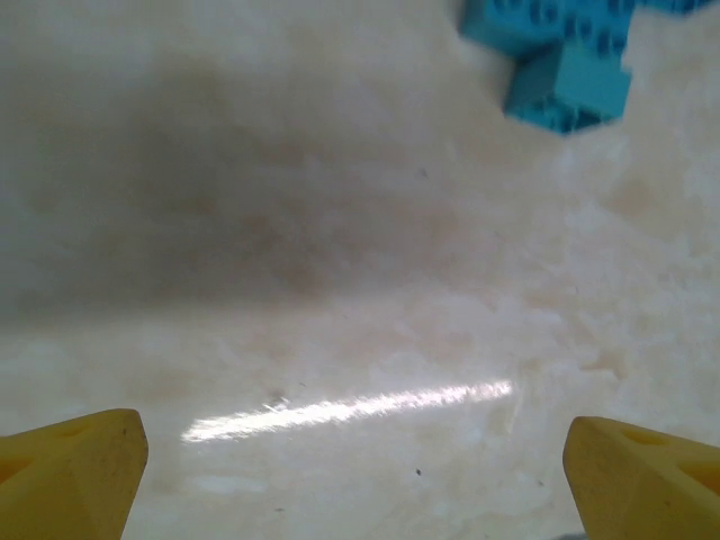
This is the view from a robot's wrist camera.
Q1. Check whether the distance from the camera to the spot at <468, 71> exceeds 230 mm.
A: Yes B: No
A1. B

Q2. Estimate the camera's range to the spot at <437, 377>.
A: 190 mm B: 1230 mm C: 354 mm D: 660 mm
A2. A

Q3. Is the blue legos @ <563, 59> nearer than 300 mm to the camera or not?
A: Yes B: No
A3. A

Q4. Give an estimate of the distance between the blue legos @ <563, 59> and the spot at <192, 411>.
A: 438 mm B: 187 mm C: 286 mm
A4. B

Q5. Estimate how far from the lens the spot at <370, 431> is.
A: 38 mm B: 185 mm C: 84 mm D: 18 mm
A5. B

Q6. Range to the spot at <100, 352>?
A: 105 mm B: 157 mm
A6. B

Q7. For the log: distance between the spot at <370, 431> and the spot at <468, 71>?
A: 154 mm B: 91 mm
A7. A

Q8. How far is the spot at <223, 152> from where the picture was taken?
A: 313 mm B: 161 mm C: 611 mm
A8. B

